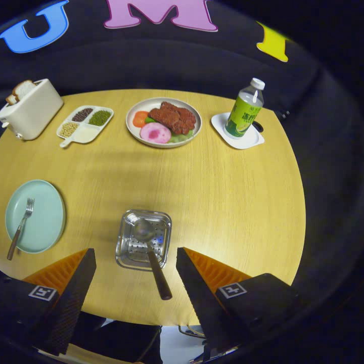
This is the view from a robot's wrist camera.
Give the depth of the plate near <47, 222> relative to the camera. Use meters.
Approximately 0.279 meters.

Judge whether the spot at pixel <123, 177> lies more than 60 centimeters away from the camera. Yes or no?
no

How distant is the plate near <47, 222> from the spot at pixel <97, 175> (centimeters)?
18.3 centimeters or so.

